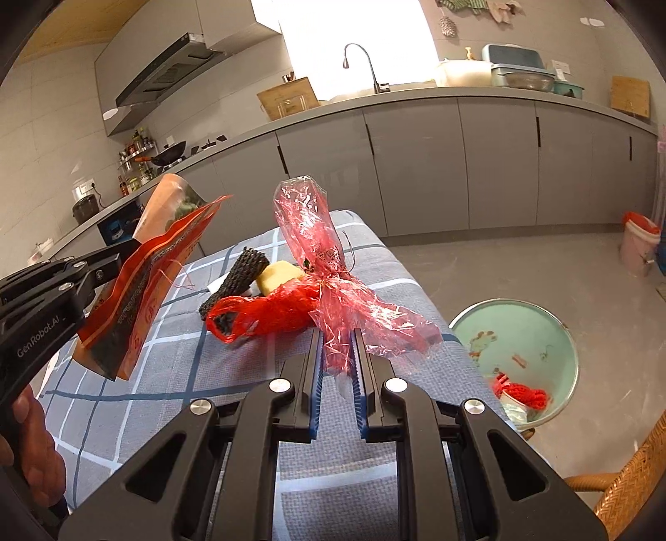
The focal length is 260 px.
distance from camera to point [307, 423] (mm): 64
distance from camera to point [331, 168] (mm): 1143
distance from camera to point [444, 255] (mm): 1163
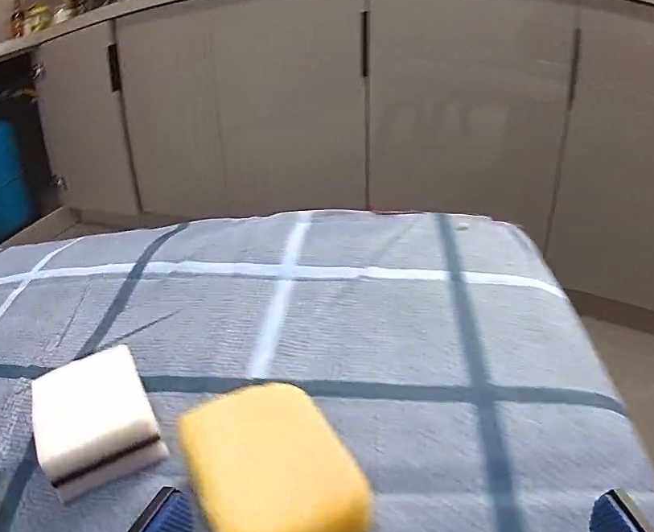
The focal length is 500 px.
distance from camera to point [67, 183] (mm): 1720
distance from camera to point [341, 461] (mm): 153
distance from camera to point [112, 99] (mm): 1409
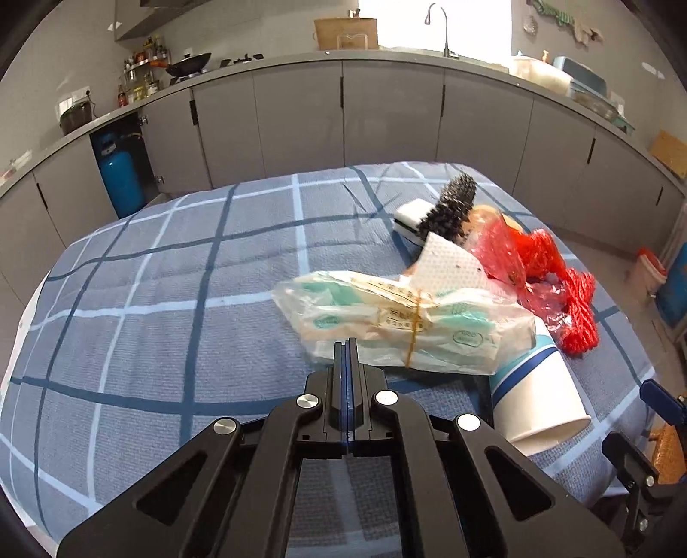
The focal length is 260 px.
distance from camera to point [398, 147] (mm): 1070
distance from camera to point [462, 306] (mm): 137
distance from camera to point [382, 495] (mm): 116
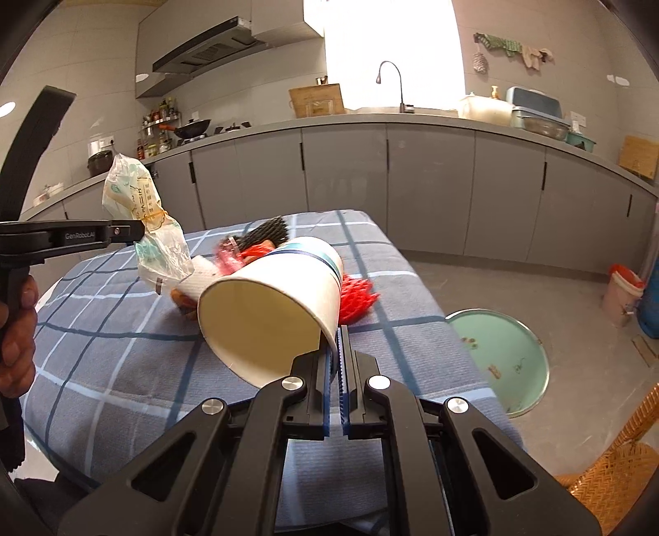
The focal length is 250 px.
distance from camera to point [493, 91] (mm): 1104
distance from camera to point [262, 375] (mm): 129
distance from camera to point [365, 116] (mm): 1018
